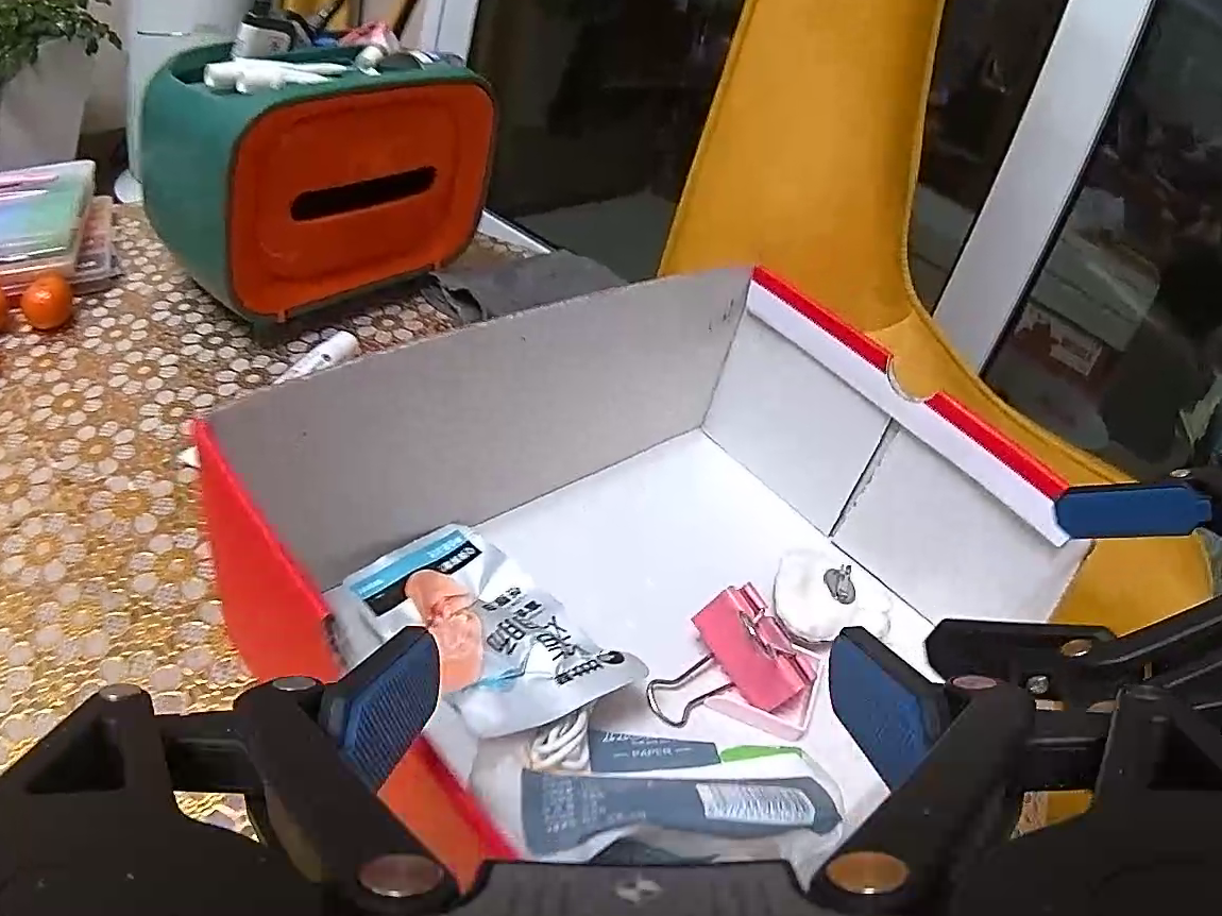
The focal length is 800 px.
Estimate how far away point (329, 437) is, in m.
0.26
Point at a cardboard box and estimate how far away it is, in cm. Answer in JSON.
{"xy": [664, 435], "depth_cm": 43.4}
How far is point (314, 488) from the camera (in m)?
0.27
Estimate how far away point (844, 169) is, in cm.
50.9
